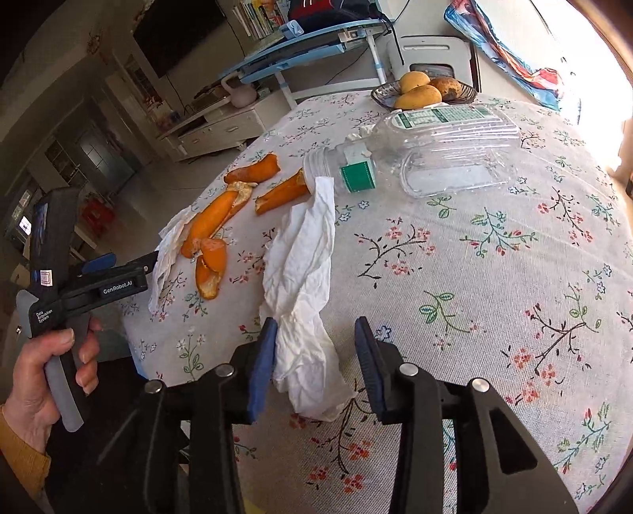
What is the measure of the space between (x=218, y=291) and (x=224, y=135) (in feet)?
5.559

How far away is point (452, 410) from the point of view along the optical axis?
6.1 centimetres

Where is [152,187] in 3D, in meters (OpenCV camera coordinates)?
(-1.867, -0.888, 2.198)

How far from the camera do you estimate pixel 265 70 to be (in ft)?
2.660

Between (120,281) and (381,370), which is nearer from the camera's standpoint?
(381,370)

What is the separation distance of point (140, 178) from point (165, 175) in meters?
1.490

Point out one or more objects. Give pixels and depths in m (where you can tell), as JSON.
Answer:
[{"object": "empty clear plastic bottle", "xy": [427, 146]}, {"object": "table", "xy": [474, 297], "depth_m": 0.111}, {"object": "long twisted tissue", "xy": [304, 257], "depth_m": 0.137}]

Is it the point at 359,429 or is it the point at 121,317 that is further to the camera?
the point at 121,317

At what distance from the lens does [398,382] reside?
7.2 cm

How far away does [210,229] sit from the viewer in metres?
0.221

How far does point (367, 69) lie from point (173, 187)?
70.00 inches

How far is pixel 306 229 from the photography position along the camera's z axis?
0.142 metres

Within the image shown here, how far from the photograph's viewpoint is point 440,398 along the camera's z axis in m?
0.060

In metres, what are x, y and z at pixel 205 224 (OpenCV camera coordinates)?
(-0.109, -0.040, 0.218)

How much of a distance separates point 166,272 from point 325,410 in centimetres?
20.0

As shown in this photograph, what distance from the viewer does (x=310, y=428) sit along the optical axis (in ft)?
0.336

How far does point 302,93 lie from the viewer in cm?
113.9

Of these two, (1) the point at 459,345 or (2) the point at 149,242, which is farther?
(2) the point at 149,242
